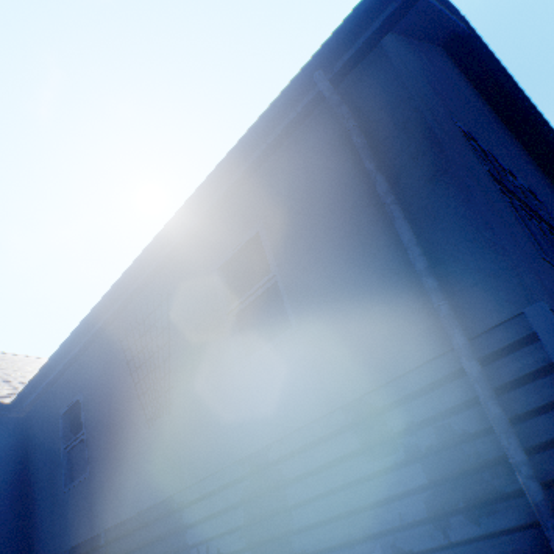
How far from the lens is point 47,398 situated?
9.73 metres

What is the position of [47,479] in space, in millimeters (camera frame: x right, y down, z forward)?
(-4502, 3980, 8929)

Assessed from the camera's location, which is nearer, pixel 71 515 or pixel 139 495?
pixel 139 495

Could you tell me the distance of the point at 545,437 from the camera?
3614mm

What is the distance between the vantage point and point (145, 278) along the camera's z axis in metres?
7.70

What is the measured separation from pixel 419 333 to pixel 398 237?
0.94 meters

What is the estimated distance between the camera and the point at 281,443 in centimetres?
519

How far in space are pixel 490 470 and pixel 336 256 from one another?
8.11 feet

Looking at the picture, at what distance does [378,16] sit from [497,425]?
404 centimetres

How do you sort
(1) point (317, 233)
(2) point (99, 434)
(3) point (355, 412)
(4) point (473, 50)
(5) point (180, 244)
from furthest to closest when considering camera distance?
(4) point (473, 50) > (2) point (99, 434) > (5) point (180, 244) > (1) point (317, 233) > (3) point (355, 412)

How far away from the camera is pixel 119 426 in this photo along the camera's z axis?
753 cm

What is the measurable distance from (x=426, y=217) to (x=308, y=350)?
67.4 inches

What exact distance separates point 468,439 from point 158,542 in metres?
4.43

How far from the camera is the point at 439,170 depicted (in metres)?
4.78

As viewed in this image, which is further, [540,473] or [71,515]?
[71,515]

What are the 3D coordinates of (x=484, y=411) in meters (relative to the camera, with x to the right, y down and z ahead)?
(1.57, 1.05, 3.93)

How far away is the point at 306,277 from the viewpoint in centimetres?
555

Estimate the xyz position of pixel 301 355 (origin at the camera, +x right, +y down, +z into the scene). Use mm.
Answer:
(244, 854, 5313)

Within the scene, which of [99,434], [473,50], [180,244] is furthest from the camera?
[473,50]

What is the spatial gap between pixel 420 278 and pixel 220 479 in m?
3.27

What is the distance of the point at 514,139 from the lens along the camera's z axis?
452 inches

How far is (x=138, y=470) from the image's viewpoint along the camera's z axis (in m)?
6.89

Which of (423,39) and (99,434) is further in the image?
(423,39)
